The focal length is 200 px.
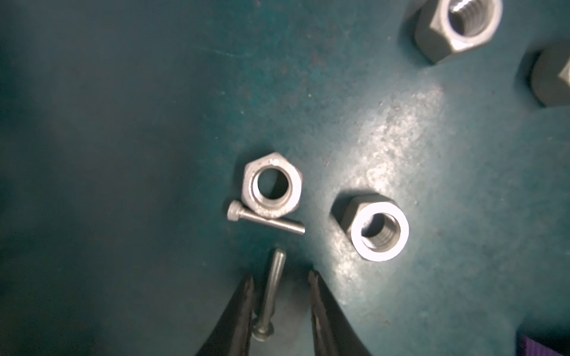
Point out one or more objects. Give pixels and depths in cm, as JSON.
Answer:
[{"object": "silver nut", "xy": [271, 187], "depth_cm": 8.9}, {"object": "desk", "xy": [123, 122], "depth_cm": 8.4}, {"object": "thin screw", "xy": [271, 293], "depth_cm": 9.1}]

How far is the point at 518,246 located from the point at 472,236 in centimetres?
2.4

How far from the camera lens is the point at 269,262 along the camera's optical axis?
94 millimetres

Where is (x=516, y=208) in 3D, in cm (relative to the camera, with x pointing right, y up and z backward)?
(11.0, -1.6, -9.3)

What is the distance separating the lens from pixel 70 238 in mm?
90

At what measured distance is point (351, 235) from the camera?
8.1 centimetres

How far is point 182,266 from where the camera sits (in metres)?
0.09

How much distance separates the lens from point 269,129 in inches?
3.39

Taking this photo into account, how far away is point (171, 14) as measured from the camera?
0.261 feet

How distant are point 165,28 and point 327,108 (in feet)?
0.24

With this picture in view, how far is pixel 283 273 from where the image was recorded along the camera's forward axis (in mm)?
95

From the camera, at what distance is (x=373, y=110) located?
0.09 m

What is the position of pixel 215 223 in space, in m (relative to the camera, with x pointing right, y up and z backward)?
(-0.030, -0.022, -0.091)

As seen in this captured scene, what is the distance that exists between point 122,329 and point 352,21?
0.17 meters

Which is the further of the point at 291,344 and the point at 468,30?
the point at 291,344

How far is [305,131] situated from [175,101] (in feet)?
0.18
